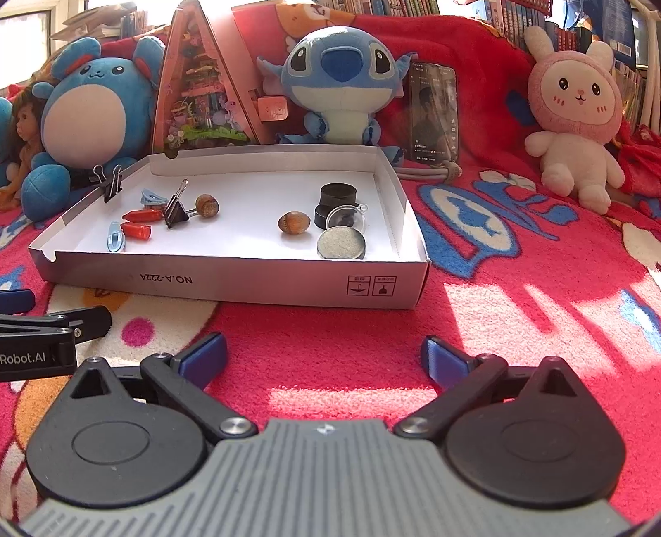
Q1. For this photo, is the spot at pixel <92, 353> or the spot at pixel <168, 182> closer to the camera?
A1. spot at pixel <92, 353>

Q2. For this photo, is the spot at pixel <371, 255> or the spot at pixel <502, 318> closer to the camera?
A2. spot at pixel <502, 318>

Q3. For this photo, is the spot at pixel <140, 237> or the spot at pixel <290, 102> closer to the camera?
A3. spot at pixel <140, 237>

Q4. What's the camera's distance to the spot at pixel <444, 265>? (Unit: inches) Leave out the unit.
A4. 8.3

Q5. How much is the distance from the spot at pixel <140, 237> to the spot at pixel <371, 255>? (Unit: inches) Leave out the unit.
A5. 7.5

